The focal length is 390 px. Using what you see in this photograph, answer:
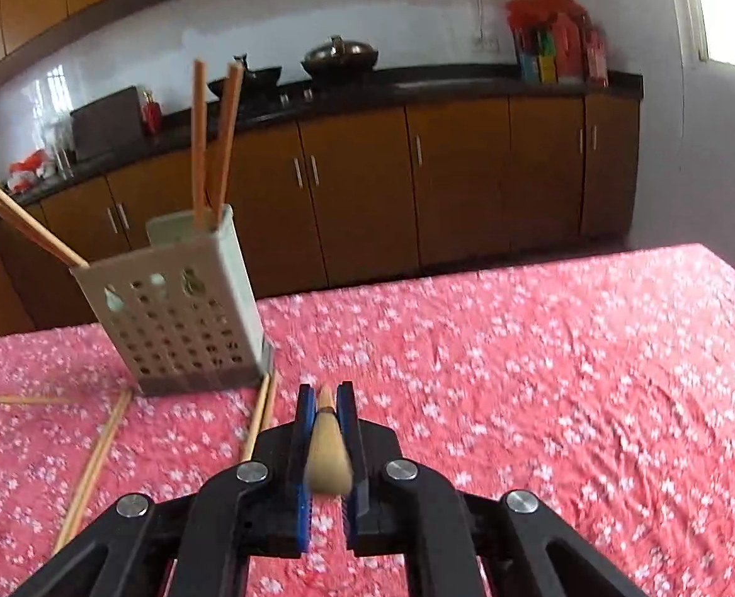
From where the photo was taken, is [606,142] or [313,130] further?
[606,142]

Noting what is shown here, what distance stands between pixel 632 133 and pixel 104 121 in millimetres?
2530

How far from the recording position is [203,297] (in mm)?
265

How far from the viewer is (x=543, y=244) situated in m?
1.622

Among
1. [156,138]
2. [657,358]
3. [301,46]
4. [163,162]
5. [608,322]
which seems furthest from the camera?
[301,46]

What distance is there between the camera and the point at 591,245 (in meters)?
1.682

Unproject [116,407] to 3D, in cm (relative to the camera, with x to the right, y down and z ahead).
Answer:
(-23.1, 10.3, 29.6)

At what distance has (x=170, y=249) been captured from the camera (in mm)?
238

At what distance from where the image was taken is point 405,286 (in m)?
0.430

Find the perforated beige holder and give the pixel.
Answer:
(181, 323)

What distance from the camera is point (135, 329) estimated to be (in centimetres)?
27.2

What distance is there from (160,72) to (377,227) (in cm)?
131.1

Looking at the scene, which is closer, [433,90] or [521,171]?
[433,90]

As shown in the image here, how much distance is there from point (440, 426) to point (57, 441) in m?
0.343

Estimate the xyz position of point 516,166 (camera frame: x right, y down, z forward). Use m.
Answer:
(0.603, -0.518, 1.409)

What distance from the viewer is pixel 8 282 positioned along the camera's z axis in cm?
125.6

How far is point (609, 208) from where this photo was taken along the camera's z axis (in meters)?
1.562

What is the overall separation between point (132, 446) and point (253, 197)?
1.195 metres
